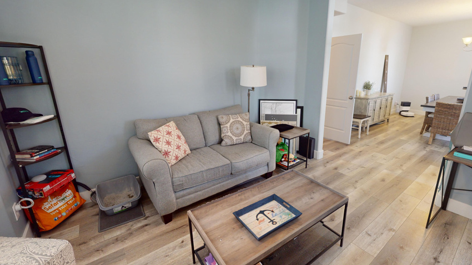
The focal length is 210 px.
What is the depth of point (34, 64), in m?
1.762
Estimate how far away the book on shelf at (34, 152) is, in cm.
179.0
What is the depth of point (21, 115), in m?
1.687
